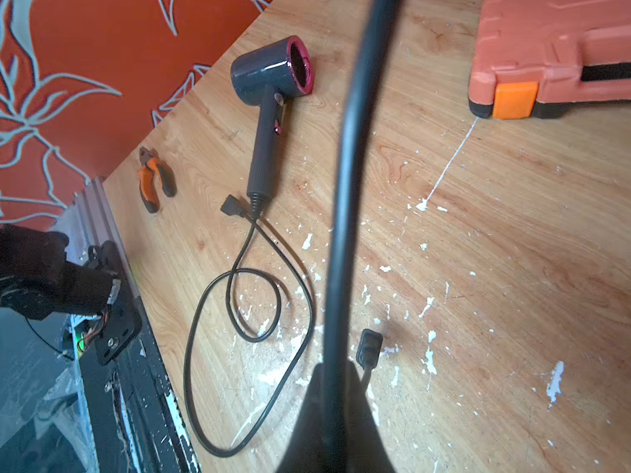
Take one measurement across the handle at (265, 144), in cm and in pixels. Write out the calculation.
Physical size ≈ 16.8 cm
Edge pixels: (259, 201), (272, 85)
Size in the image = √((272 − 259)² + (201 − 85)²) = 117 px
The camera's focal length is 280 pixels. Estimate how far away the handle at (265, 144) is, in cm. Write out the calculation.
Depth = focal length × physical size ÷ size in the image = 280 × 16.8 ÷ 117 = 40.2 cm
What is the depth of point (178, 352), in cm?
34.8
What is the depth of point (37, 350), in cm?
45.3
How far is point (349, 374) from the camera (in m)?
0.084
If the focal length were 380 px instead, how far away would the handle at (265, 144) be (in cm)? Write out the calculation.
Depth = focal length × physical size ÷ size in the image = 380 × 16.8 ÷ 117 = 54.6 cm
